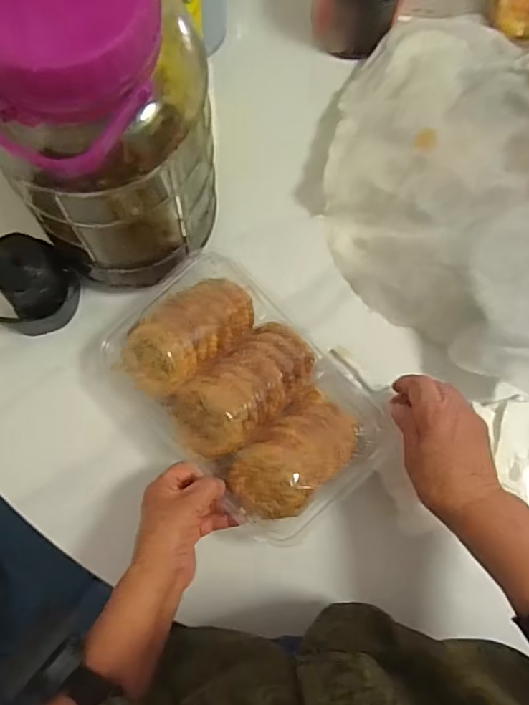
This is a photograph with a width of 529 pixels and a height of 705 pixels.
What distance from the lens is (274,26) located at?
0.68 meters

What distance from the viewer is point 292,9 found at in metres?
0.68

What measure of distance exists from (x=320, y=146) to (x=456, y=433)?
0.33 meters

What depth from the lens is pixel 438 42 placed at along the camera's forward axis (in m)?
0.60

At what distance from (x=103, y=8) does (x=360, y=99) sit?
324mm

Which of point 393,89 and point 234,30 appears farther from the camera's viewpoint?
point 234,30

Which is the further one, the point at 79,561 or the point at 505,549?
the point at 79,561

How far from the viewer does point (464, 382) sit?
0.55 metres

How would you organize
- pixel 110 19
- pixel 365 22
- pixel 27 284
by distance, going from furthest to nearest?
pixel 365 22
pixel 27 284
pixel 110 19

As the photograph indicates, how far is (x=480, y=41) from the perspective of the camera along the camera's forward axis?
600 mm

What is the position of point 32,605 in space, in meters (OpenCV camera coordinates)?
(-0.382, 0.421, 0.767)

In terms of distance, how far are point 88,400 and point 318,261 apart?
275mm

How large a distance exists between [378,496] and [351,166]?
316 millimetres

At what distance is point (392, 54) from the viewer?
59.7cm

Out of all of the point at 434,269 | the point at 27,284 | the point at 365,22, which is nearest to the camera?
the point at 27,284

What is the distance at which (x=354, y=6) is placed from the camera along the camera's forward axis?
58.2 cm

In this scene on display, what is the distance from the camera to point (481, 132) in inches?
22.47

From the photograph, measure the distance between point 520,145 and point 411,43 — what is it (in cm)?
15.5

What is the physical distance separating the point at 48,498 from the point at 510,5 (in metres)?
0.66

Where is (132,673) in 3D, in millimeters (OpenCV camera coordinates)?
(-95, 231, 332)

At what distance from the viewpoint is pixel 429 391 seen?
44.2 cm

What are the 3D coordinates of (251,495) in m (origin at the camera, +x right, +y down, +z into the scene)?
(-0.014, 0.135, 0.458)

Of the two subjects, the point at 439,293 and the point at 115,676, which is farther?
the point at 439,293
